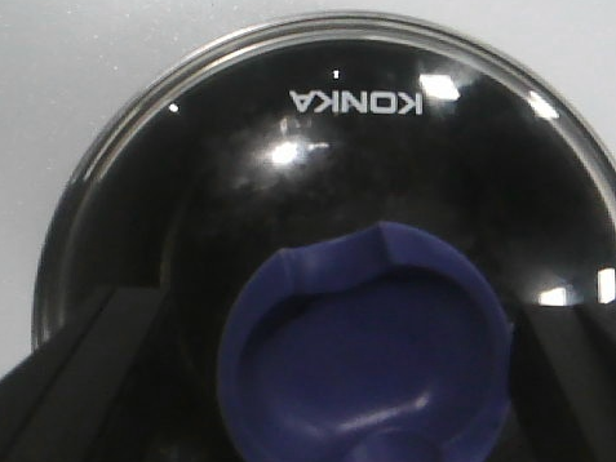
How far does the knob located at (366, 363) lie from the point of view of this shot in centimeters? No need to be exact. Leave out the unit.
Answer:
13
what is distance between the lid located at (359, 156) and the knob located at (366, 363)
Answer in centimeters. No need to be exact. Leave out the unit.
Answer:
6
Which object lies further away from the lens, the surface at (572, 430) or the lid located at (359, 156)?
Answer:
lid located at (359, 156)
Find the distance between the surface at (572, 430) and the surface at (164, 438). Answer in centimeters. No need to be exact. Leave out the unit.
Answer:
12
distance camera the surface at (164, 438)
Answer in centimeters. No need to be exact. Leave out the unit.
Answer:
18
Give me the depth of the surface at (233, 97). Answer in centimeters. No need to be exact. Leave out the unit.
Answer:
17
